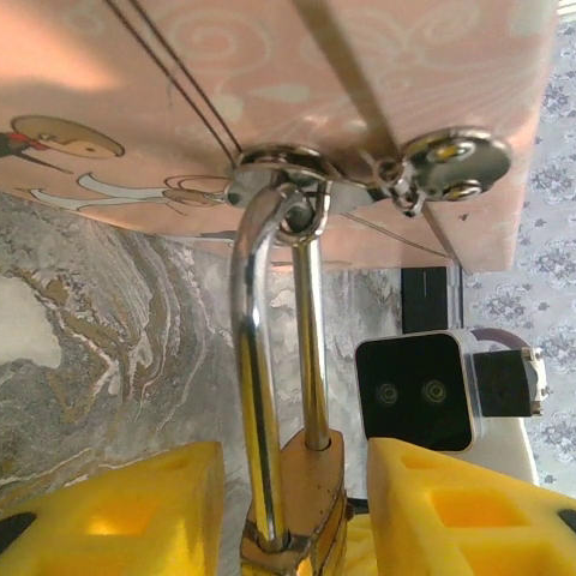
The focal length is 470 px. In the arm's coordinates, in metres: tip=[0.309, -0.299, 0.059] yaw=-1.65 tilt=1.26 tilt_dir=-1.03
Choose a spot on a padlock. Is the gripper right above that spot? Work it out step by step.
Padlock: at (298, 485)
Going straight down, the gripper lands at: (121, 449)
Error right in the image ≈ 0.008 m
Error up in the image ≈ -0.006 m
Image right, in the arm's axes = (cos(yaw), sin(yaw)) = (cos(-1.65), sin(-1.65)) = (-0.079, -0.997)
Image up, in the arm's axes = (-sin(yaw), cos(yaw)) = (0.997, -0.079)
Move = error right · image right + error up · image up = 0.008 · (-0.079, -0.997) + (-0.006) · (0.997, -0.079) = (-0.007, -0.008) m
Goal = tip + move = (0.309, -0.299) + (-0.007, -0.008) = (0.302, -0.307) m
Distance to move = √((-0.007)² + (-0.008)²) = 0.011 m
Lined up (within 0.02 m)? 0.011 < 0.02, so yes
